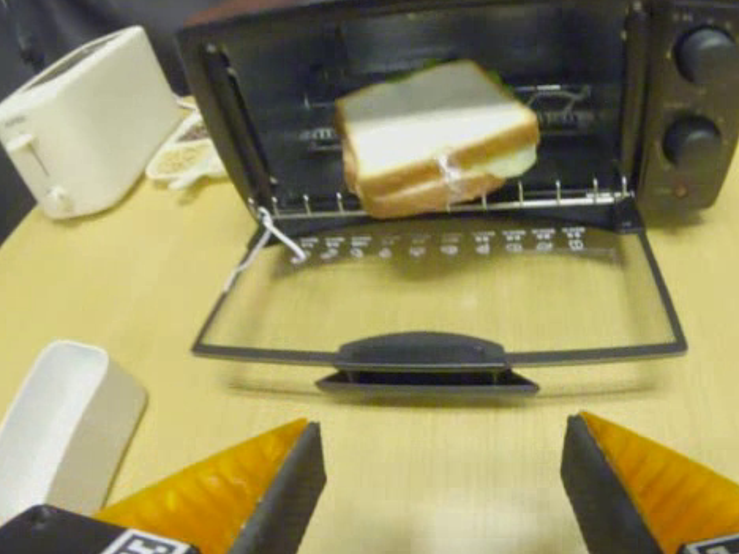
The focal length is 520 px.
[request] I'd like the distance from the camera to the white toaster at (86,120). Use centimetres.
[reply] 44 centimetres
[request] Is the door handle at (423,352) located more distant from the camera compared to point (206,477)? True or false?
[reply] true
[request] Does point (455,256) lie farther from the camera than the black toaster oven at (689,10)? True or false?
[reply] true
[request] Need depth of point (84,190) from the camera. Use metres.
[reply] 0.49 metres
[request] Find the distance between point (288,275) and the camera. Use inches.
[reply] 15 inches
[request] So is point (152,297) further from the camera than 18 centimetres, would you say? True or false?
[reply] true
